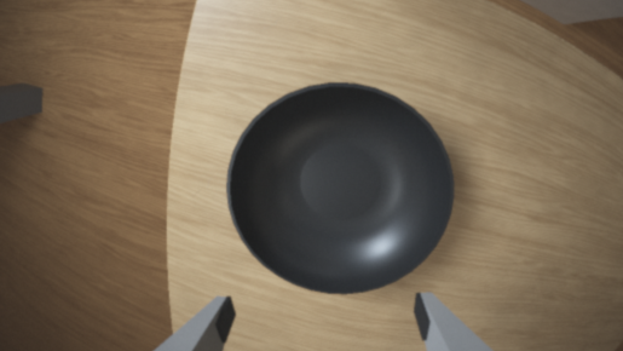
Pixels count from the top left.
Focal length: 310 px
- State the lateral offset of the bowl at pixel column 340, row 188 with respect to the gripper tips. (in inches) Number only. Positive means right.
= 0.4
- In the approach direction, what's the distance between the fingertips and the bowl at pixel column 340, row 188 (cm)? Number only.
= 14.3
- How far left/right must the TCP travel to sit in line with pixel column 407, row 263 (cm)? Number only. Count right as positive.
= 6.8
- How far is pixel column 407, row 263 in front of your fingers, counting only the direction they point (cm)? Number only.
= 10.6
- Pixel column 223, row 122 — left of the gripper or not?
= Yes.
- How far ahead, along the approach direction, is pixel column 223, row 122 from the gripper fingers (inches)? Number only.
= 6.0
